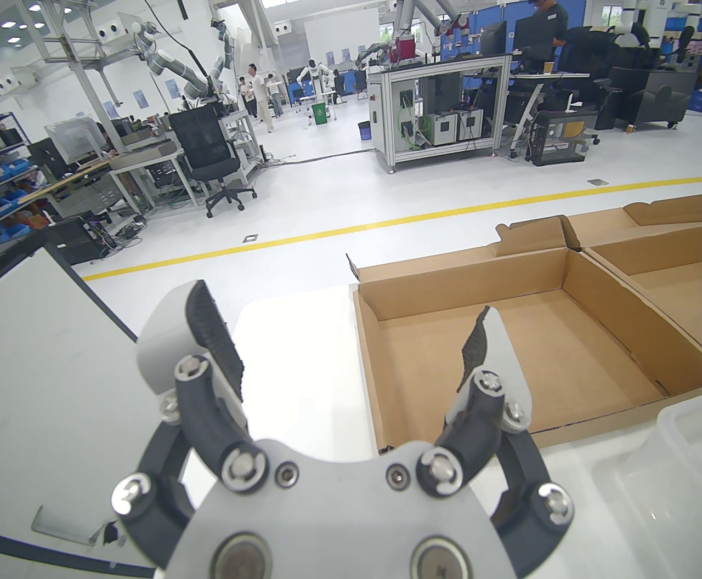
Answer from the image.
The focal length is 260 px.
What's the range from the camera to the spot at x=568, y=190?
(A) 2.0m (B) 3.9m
(A) 2.0m
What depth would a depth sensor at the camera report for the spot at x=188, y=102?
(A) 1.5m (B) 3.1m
(B) 3.1m
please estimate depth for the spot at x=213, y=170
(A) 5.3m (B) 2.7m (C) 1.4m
(B) 2.7m
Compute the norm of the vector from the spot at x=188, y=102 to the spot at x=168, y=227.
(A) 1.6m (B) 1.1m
(A) 1.6m
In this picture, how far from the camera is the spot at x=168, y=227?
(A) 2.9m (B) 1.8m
(A) 2.9m
